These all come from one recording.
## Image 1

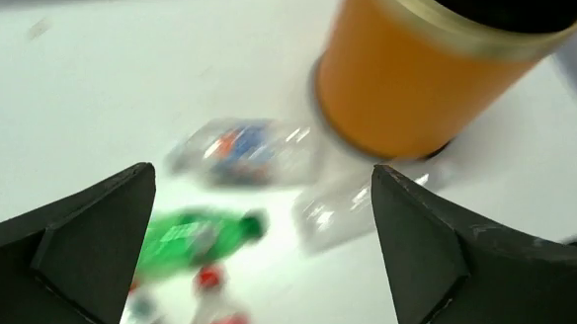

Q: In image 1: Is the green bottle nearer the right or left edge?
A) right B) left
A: B
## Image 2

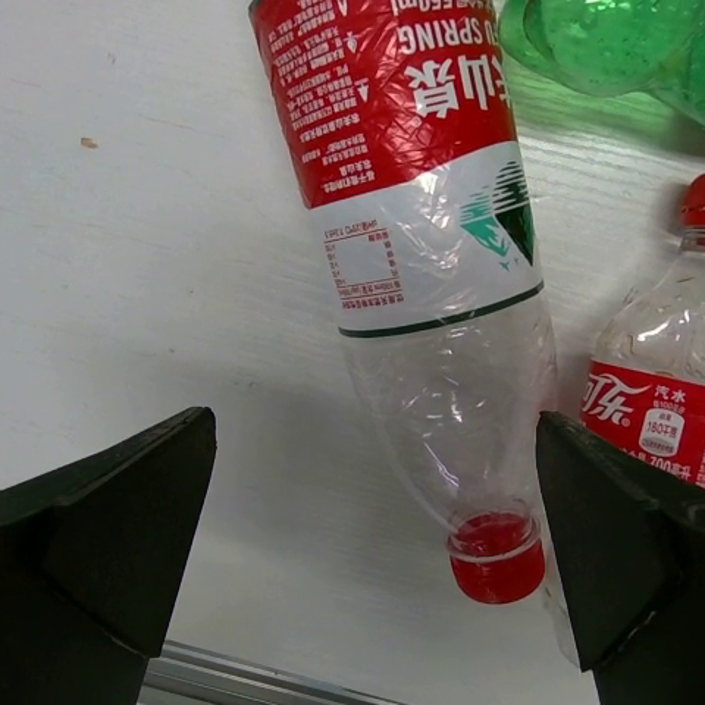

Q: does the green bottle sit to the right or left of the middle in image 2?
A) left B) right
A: B
